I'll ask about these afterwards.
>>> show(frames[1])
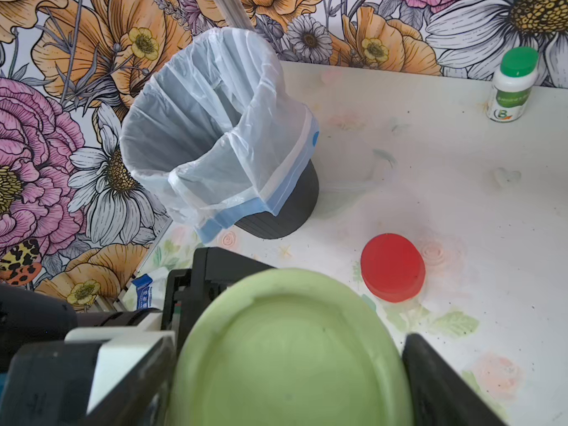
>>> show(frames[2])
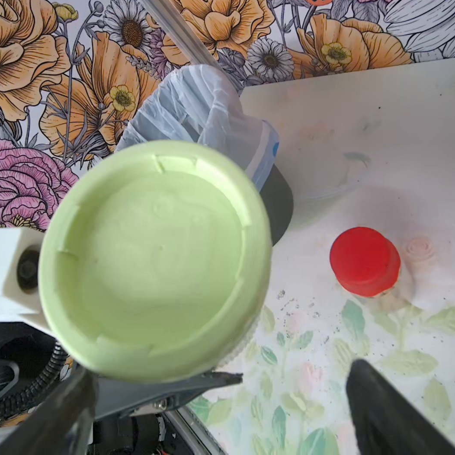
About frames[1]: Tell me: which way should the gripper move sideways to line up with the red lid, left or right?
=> right
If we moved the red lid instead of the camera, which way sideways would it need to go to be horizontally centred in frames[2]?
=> left
